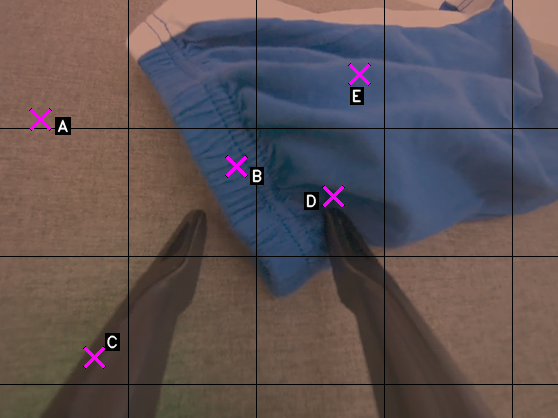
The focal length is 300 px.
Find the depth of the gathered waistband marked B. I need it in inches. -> 3.8 inches
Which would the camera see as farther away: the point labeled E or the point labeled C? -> The point labeled E
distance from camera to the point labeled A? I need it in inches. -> 4.0 inches
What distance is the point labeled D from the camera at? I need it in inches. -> 4.1 inches
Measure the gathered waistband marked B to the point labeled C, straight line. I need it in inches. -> 2.5 inches
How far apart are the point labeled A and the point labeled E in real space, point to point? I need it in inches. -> 4.6 inches
